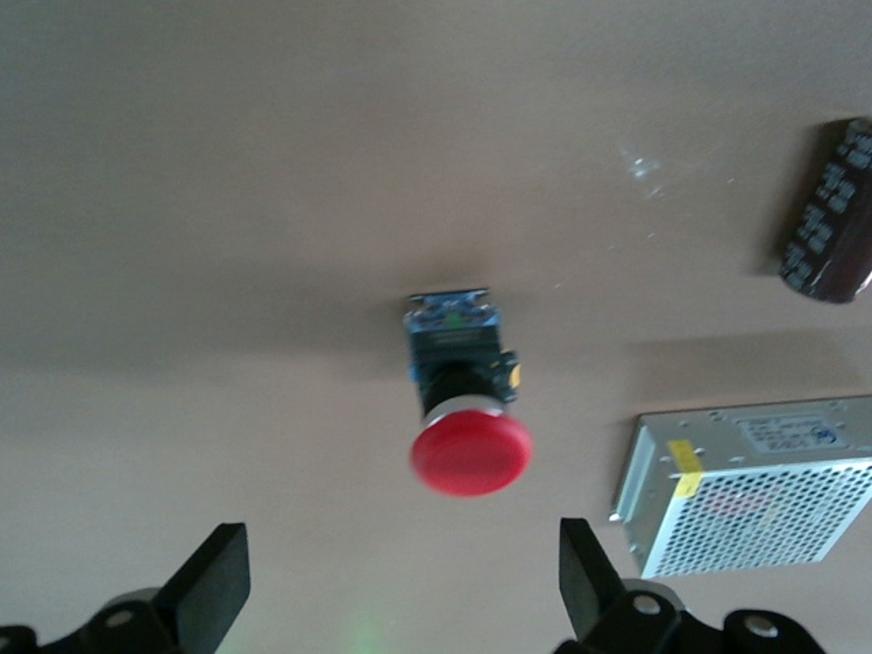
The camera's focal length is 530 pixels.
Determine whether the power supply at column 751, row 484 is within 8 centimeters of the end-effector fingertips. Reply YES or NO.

NO

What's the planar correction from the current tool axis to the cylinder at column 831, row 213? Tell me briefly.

Move 15.1 centimeters right and 10.3 centimeters up.

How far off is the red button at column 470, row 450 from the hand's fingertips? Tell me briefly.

Around 3.3 centimeters to the red button at column 470, row 450.

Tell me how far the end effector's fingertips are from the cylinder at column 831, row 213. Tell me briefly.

18.5 centimeters, roughly.

